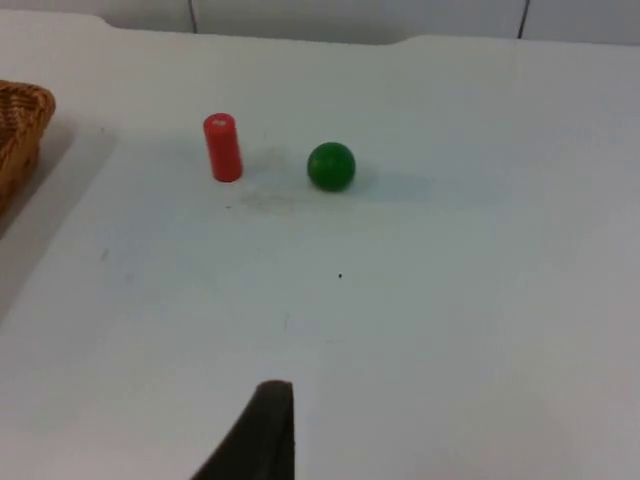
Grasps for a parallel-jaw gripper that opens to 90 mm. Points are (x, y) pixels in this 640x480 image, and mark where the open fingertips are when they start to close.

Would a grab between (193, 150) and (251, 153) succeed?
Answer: Yes

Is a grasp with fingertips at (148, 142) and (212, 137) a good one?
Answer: No

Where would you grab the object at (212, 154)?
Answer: [[197, 153], [250, 144]]

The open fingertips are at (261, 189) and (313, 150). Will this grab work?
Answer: No

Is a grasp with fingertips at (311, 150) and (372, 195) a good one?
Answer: Yes

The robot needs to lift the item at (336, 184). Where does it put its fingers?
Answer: [[288, 174], [376, 173]]

